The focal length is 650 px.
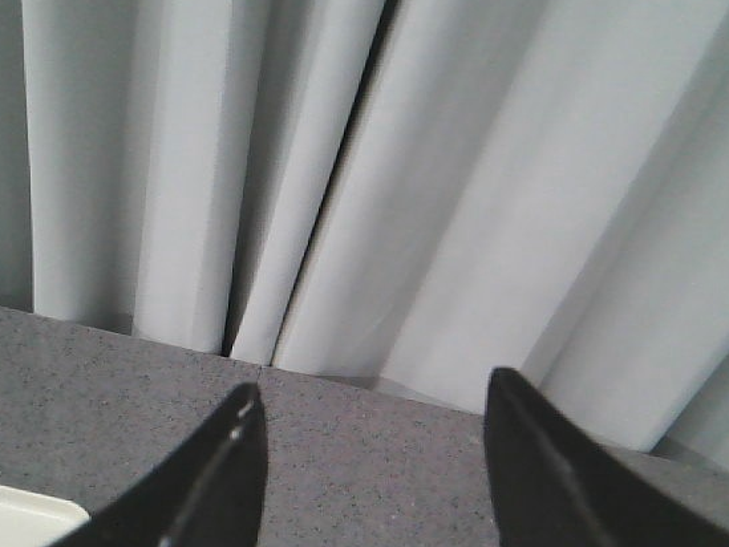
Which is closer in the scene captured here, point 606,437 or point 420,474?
point 420,474

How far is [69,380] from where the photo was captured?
23.68 inches

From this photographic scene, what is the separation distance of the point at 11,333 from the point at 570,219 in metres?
0.520

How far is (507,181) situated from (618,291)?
0.165m

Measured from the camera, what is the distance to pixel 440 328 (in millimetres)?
666

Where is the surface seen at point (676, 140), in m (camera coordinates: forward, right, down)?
(0.502, 0.240, -0.103)

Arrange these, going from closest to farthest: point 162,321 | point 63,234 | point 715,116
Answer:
point 715,116, point 63,234, point 162,321

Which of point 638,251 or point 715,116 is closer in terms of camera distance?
point 715,116

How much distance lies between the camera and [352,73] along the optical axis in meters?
0.485

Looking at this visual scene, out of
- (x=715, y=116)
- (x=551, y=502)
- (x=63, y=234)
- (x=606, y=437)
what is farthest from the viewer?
(x=606, y=437)

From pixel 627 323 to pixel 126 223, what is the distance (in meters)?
0.490

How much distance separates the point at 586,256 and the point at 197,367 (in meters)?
0.378

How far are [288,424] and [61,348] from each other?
226 mm

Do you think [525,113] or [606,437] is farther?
[606,437]

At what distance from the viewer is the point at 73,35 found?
48.8 centimetres

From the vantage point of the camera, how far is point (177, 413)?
1.971ft

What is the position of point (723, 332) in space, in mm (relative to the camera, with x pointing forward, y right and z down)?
(593, 322, 53)

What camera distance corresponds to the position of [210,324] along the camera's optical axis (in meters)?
0.645

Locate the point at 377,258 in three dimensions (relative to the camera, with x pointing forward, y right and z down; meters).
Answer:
(0.593, 0.012, -0.014)

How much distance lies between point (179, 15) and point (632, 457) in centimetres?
60.2

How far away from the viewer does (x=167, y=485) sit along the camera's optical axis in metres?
0.080

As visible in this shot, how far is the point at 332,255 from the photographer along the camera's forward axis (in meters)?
0.576

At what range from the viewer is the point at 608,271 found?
62.2 cm
